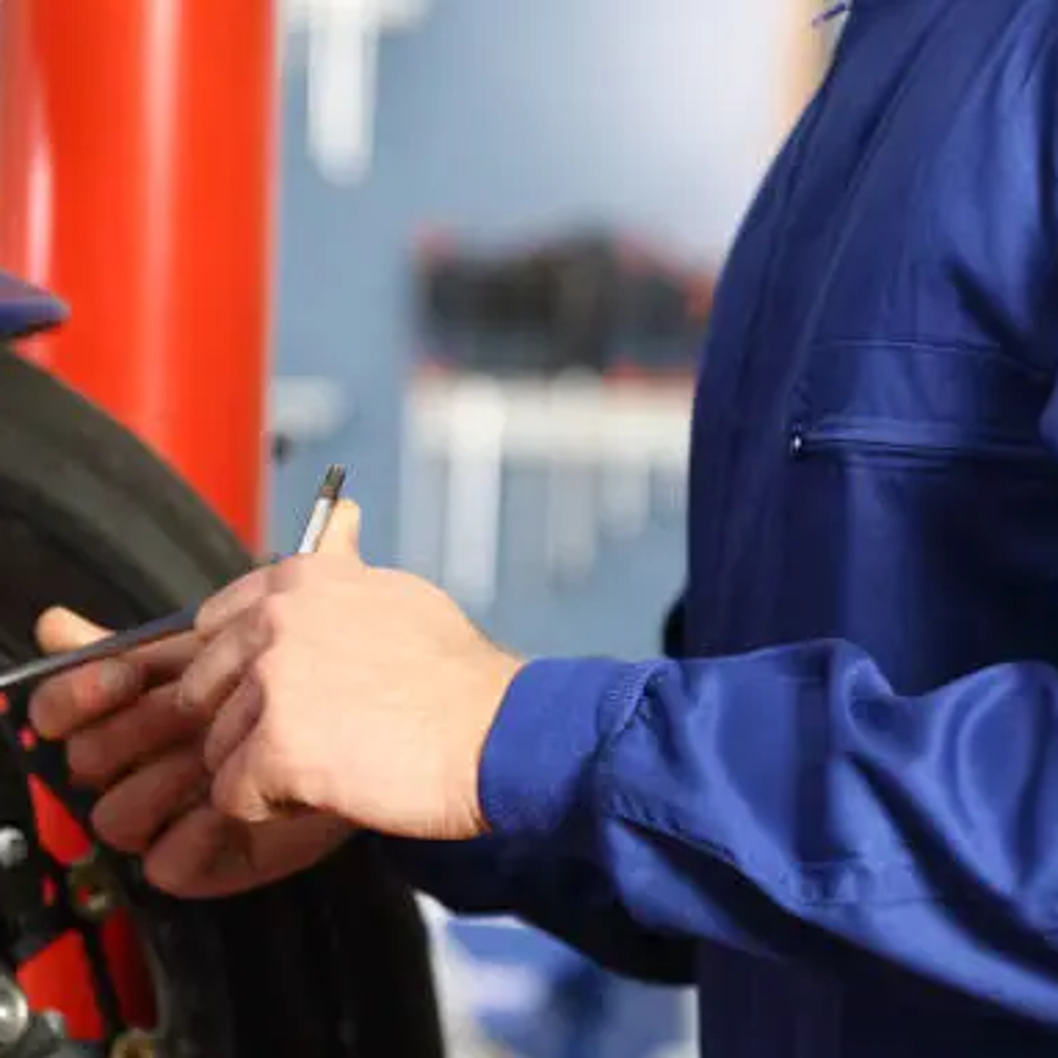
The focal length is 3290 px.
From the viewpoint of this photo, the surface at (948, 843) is 1.2 m away.
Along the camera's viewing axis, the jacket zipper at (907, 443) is 1.4 m out.
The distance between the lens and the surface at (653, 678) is 1.3 m.
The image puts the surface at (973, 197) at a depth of 1.3 m.
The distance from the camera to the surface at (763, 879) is 1.3 m.
